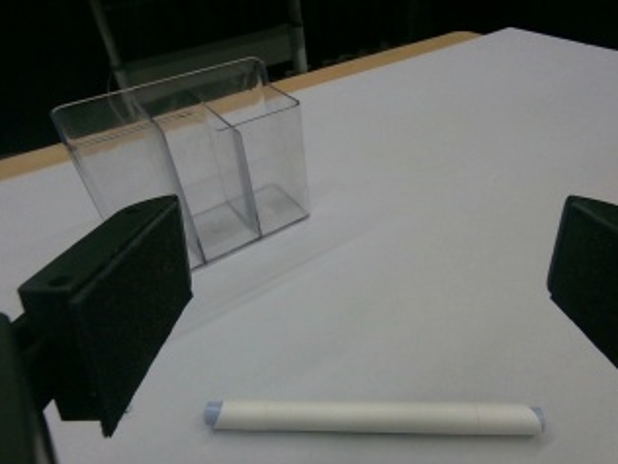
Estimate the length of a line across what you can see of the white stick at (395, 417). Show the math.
Physical span ~ 14.9 cm
Edge pixels: (204, 415), (542, 420)
Apparent span = sqrt((542 - 204)**2 + (420 - 415)**2) = 338 px
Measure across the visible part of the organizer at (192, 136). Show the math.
Physical span ~ 12.7 cm
Edge pixels: (90, 196), (302, 141)
Apparent span = sqrt((302 - 90)**2 + (196 - 141)**2) = 219 px
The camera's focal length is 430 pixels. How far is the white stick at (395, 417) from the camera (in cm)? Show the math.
Distance from the camera = focal length * physical span / apparent span = 430 * 14.9 / 338 = 19.0 cm
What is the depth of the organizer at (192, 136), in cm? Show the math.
Distance from the camera = focal length * physical span / apparent span = 430 * 12.7 / 219 = 24.9 cm
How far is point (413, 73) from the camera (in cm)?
53.9
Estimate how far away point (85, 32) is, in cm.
148.8
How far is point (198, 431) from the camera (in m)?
0.20
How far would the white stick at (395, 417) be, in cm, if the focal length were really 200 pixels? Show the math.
Distance from the camera = focal length * physical span / apparent span = 200 * 14.9 / 338 = 8.8 cm
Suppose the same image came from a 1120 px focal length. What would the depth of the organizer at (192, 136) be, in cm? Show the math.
Distance from the camera = focal length * physical span / apparent span = 1120 * 12.7 / 219 = 64.9 cm
